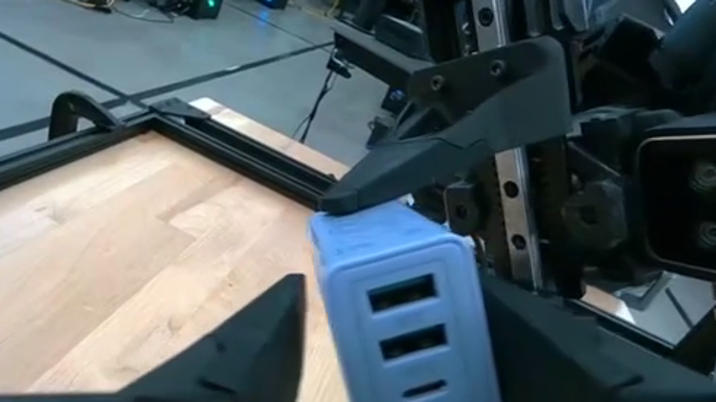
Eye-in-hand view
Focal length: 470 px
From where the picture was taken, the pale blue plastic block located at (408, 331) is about 82 mm away.
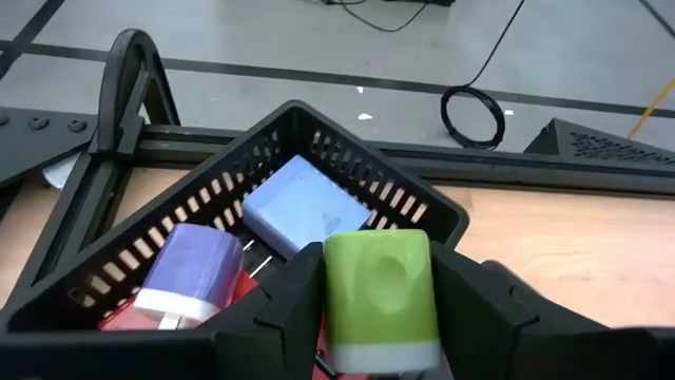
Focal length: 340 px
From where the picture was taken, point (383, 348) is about 81 mm away.
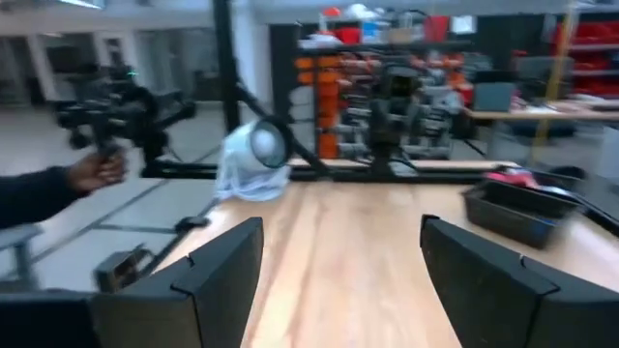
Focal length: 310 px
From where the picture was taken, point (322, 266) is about 455 mm away.
